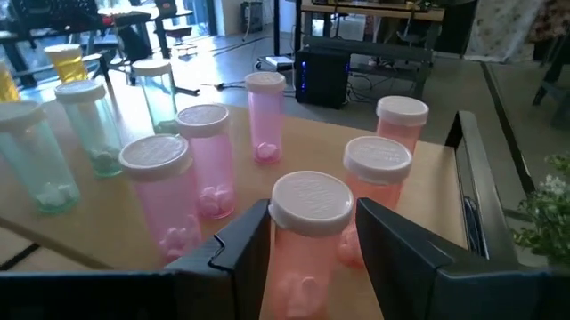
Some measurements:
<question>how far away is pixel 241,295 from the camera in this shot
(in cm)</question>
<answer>Around 6.4 cm.</answer>
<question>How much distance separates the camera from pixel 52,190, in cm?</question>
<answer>The camera is 17.1 cm from pixel 52,190.</answer>
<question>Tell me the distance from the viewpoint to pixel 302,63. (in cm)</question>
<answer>It's 256.8 cm away.</answer>
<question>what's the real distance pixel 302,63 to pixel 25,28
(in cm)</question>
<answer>Roughly 186.2 cm in a straight line.</answer>
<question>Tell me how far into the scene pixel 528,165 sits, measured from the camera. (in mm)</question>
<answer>I'd say 2035 mm.</answer>
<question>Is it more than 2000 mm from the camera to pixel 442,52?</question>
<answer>Yes</answer>
